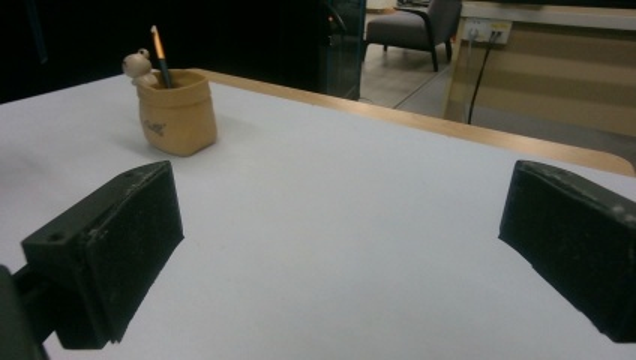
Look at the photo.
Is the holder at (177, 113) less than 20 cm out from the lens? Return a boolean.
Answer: False
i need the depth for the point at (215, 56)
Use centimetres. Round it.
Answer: 133
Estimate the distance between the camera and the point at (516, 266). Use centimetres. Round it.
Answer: 23
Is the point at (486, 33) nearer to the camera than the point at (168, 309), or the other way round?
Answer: point at (168, 309)
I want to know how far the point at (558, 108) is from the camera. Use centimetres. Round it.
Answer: 131
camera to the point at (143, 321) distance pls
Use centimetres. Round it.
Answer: 20
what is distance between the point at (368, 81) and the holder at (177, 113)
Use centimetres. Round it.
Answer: 272
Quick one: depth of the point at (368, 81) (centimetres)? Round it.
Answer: 287
